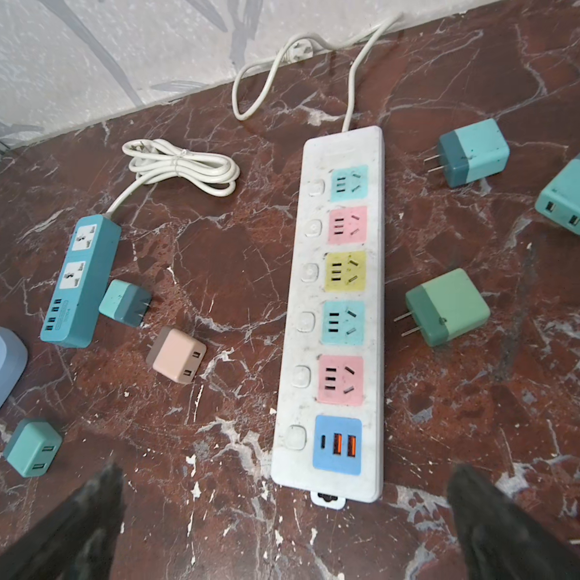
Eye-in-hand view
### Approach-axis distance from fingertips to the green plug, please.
14.8 cm

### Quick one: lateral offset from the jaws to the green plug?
12.5 cm right

